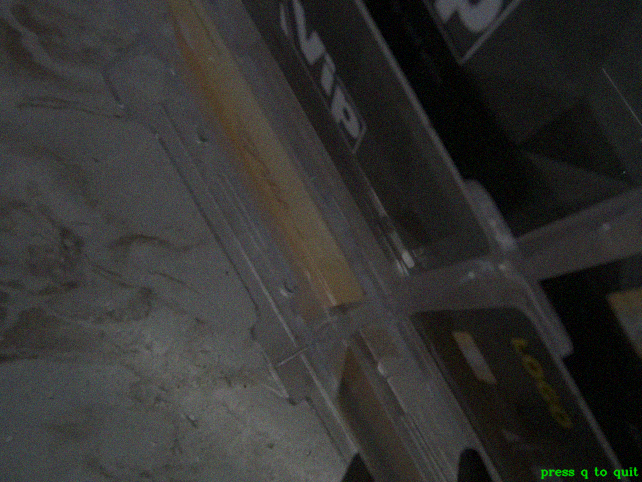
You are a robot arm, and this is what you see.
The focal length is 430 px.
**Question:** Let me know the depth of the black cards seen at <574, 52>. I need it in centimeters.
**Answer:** About 4.8 cm

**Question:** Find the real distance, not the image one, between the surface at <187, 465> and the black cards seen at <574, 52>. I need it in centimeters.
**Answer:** About 18.9 cm

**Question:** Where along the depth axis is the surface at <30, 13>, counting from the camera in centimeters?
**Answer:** About 18.9 cm

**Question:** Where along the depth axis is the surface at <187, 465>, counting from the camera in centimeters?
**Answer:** About 18.4 cm

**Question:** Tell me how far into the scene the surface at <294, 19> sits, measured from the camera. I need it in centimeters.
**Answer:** About 8.6 cm

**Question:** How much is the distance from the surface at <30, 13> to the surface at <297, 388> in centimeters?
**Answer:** About 16.6 cm

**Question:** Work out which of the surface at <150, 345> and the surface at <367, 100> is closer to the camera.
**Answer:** The surface at <367, 100>

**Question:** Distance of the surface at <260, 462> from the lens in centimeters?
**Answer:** About 17.5 cm

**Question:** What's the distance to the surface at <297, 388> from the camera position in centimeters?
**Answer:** About 16.8 cm

